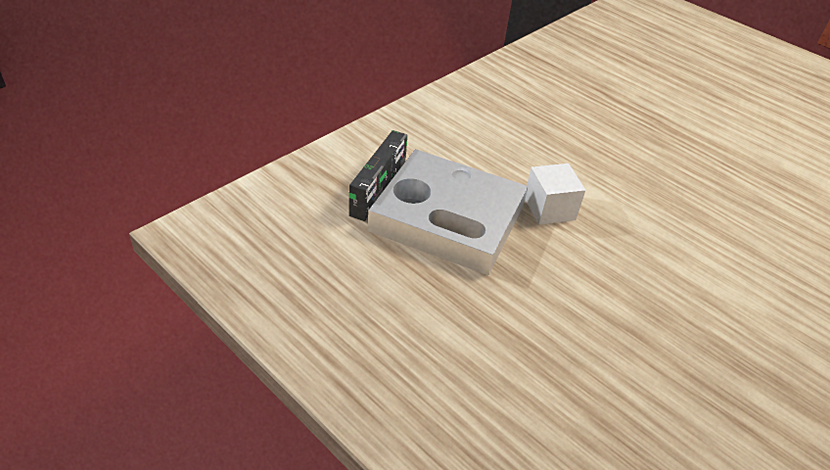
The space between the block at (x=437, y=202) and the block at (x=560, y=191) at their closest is 0.6 centimetres.
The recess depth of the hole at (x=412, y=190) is 2.9 centimetres.
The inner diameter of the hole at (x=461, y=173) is 2.3 centimetres.
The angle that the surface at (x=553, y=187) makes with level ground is 0 degrees.
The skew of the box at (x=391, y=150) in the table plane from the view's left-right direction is 67 degrees.
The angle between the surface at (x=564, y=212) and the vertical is 0 degrees.
